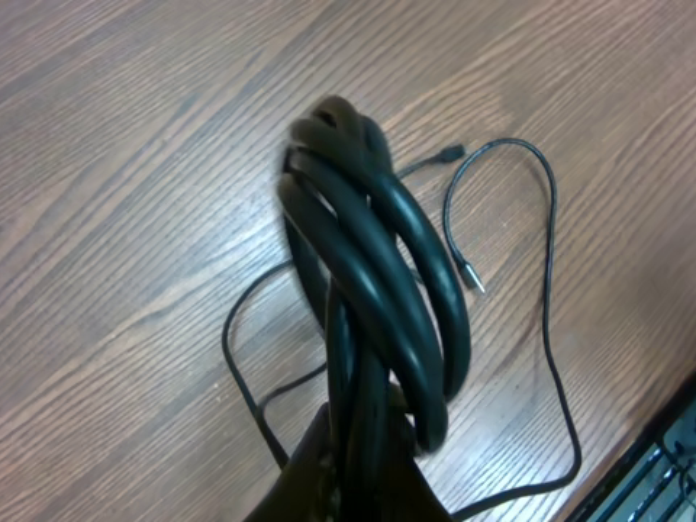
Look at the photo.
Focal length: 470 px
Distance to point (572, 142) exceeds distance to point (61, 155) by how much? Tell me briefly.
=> Around 0.066 meters deeper.
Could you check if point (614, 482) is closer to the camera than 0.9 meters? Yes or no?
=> yes
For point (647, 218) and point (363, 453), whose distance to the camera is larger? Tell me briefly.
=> Point (647, 218), by depth.
